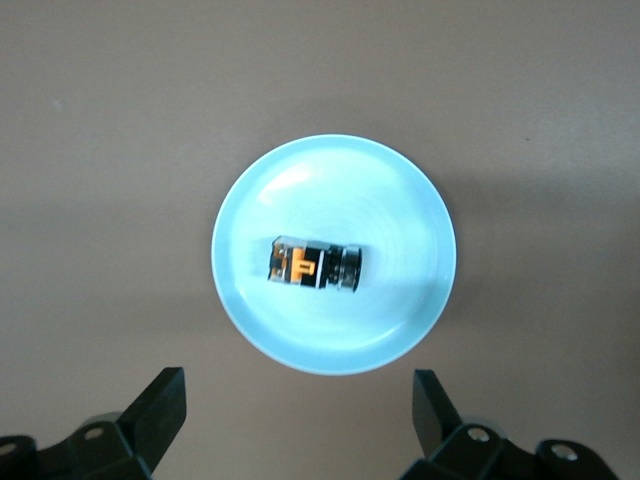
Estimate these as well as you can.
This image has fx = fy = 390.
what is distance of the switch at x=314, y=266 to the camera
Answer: 278 millimetres
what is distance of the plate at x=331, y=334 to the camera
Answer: 319 millimetres
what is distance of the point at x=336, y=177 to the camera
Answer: 293 millimetres
